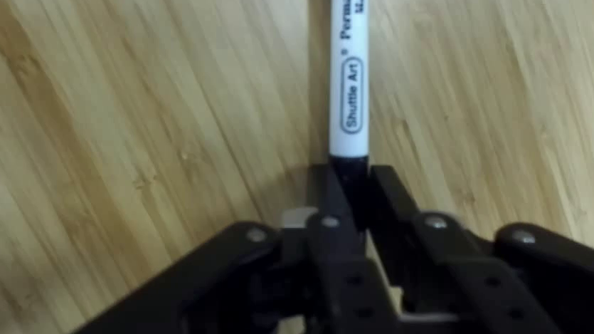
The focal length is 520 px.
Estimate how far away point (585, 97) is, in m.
0.210
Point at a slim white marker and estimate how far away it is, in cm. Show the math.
Pixel: (349, 42)
Edge pixels: (331, 18), (368, 18)
Span in the image = 368 - 331 = 37 px
Physical span ≈ 1.1 cm
Depth = focal length * physical span / span in the image = 520 * 1.1 / 37 = 15.5 cm
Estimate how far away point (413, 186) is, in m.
0.188
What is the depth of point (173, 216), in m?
0.160
